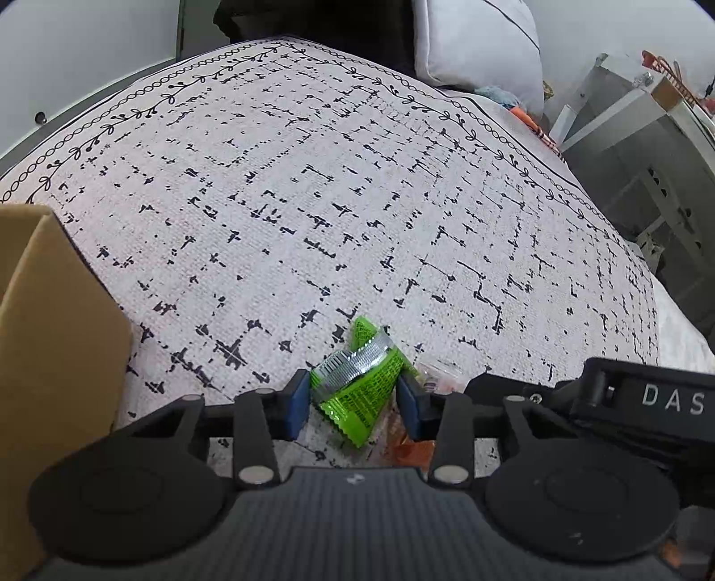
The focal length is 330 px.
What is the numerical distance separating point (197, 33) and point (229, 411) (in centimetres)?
145.3

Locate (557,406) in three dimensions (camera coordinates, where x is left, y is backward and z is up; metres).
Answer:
(-0.062, -0.084, -0.033)

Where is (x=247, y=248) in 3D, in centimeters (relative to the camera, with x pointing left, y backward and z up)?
(6.3, -18.7, 2.9)

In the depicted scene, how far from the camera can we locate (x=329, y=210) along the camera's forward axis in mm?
215

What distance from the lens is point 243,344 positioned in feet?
0.529

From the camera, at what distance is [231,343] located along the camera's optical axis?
6.30 inches

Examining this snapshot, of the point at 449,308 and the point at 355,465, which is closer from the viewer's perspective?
the point at 355,465

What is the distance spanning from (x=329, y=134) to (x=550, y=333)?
0.238 meters

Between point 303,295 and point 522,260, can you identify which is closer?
point 303,295

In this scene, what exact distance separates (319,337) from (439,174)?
18.6cm

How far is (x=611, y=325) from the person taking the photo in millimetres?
241

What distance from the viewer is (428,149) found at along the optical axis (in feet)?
0.955

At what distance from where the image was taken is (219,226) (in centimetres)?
18.9

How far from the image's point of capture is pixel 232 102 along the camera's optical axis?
0.253 m

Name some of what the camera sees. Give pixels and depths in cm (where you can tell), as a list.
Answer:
- brown cardboard box [53,335]
- crumpled green snack packet [357,384]: 14.0 cm
- white pillow [478,40]: 33.0 cm
- patterned cloth [357,201]: 22.7 cm

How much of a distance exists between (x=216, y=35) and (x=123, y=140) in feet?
3.702

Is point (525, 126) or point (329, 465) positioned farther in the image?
point (525, 126)

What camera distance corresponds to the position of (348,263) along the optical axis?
200 millimetres
